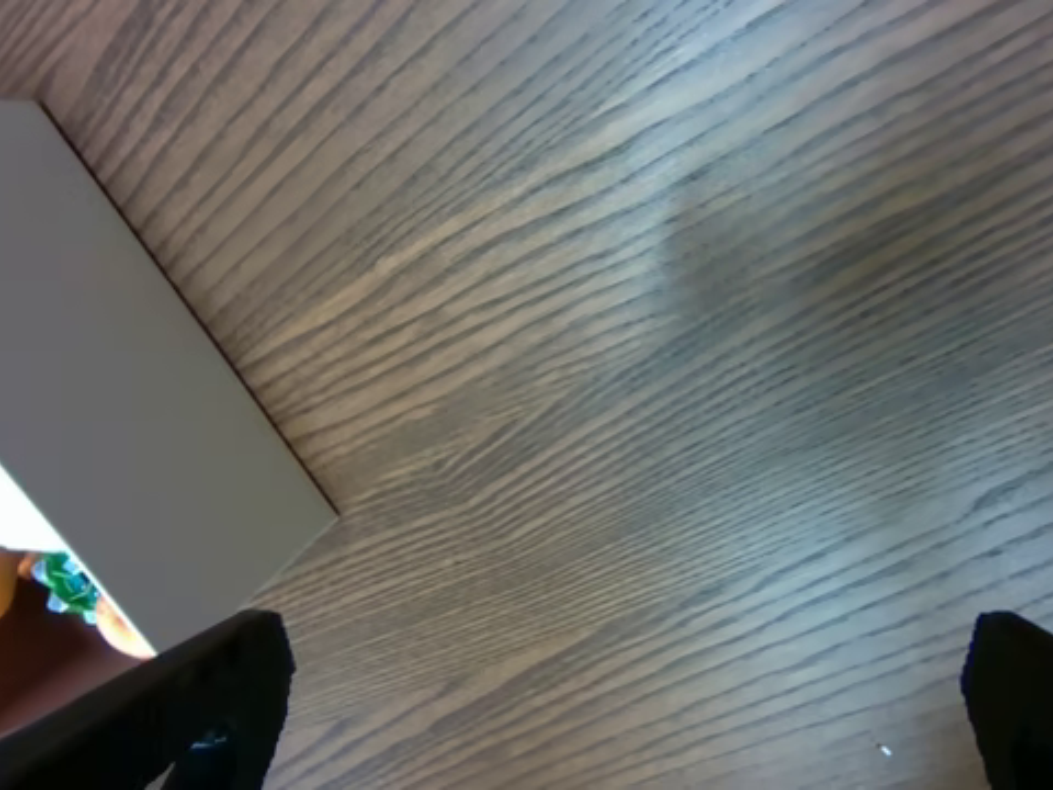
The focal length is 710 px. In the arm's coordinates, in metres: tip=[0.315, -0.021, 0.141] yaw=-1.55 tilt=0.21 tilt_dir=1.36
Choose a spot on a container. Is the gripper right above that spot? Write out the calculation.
Container: pixel (119, 396)
Spot straight below the gripper: (714, 332)
Error right in the image ≈ -0.190 m
Error up in the image ≈ -0.021 m
Image right, in the arm's axes = (cos(yaw), sin(yaw)) = (cos(-1.55), sin(-1.55)) = (0.021, -1.000)
Image up, in the arm's axes = (-sin(yaw), cos(yaw)) = (1.000, 0.021)
Move = error right × image right + error up × image up = -0.190 × (0.021, -1.000) + (-0.021) × (1.000, 0.021) = (-0.025, 0.190) m
Goal = tip + move = (0.315, -0.021) + (-0.025, 0.190) = (0.290, 0.169) m
Length of the move = √((-0.025)² + 0.190²) = 0.192 m
Lined up (within 0.02 m)? 0.192 ≥ 0.02, so no
